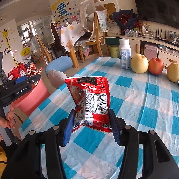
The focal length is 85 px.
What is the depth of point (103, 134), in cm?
17.4
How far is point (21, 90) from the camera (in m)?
0.125
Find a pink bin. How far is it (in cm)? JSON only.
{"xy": [31, 101], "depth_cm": 28.3}
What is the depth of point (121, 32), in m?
1.160
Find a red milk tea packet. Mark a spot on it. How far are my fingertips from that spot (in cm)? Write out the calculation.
Where the fingertips would meet: pixel (92, 113), depth ≈ 12.9 cm
Red milk tea packet: pixel (91, 99), depth ≈ 11.9 cm
Forward = object depth - fingertip depth = 11.9 - 12.9 = -1.0 cm
Right of the fingertips ≈ -0.1 cm
Down from the fingertips ≈ -2.3 cm
Straight-line distance = sqrt(forward^2 + right^2 + down^2) = sqrt((-1.0)^2 + (-0.1)^2 + (-2.3)^2) = 2.5 cm
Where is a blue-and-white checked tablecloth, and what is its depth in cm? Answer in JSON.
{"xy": [148, 110], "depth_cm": 18.8}
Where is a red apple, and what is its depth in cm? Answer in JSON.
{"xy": [155, 66], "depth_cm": 25.4}
